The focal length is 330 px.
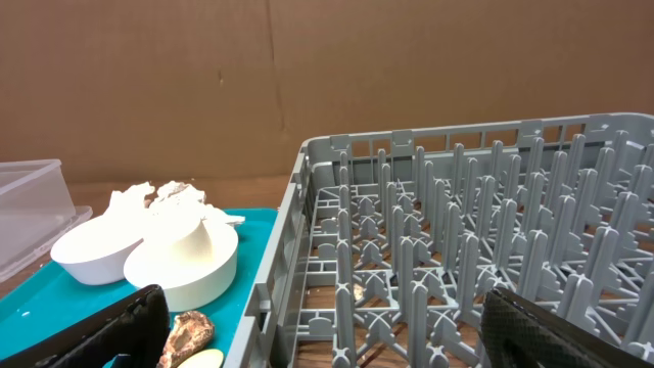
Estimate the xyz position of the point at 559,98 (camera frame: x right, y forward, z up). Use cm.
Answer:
(38.3, 53.5, 13.7)

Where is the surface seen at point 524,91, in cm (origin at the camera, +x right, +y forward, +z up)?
(32.7, 53.6, 14.8)

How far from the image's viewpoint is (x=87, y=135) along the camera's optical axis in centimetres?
67.0

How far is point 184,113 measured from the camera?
62.0 centimetres

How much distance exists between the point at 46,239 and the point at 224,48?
0.409m

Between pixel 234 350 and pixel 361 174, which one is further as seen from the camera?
pixel 361 174

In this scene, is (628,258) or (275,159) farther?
(275,159)

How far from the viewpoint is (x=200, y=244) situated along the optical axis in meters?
0.341

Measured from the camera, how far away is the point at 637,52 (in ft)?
1.628

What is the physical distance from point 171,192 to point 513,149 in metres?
0.486

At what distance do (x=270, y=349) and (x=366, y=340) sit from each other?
0.092 meters

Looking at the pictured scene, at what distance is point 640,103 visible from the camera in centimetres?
52.6

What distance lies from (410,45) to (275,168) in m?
0.324

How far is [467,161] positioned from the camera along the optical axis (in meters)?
0.447

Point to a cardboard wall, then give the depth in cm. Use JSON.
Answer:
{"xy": [307, 82], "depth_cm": 56.7}

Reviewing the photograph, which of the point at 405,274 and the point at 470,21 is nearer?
the point at 405,274

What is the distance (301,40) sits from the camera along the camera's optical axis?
537 mm

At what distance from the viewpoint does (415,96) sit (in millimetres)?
558
